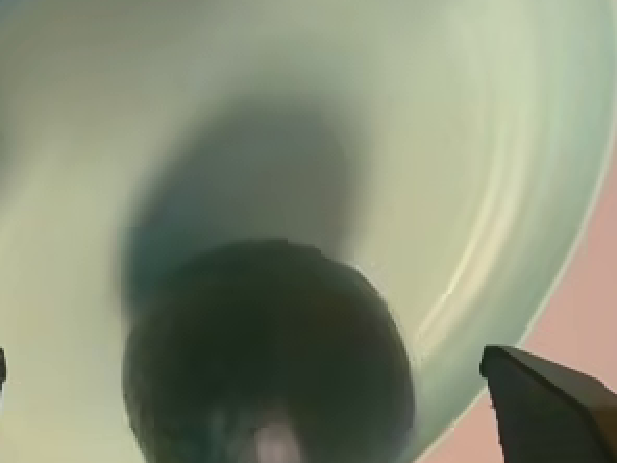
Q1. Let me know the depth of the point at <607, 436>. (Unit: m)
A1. 0.099 metres

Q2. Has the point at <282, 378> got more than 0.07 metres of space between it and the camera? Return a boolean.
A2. true

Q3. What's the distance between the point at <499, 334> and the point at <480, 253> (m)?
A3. 0.026 metres

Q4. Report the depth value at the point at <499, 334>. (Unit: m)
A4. 0.241 metres

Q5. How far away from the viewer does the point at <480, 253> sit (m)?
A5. 0.232 metres

